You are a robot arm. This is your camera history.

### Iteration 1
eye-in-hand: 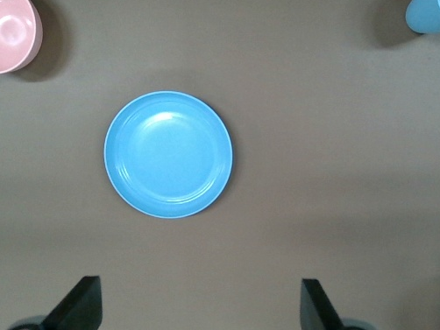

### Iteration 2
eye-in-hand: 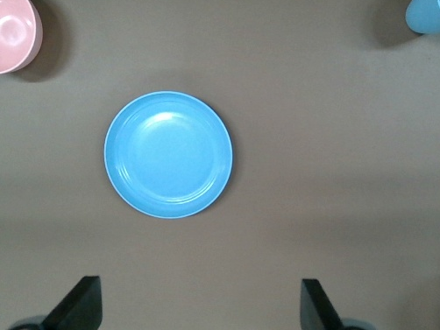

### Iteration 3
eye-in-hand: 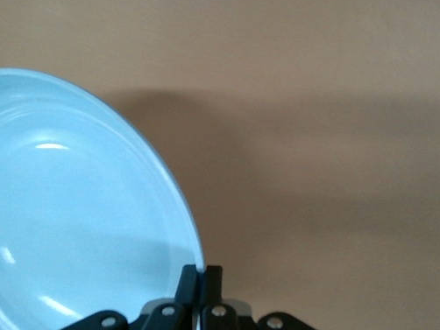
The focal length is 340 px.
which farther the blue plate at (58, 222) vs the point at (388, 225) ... point at (388, 225)
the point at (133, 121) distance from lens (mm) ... 277
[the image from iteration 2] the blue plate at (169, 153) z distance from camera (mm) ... 538
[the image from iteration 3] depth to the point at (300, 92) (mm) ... 265
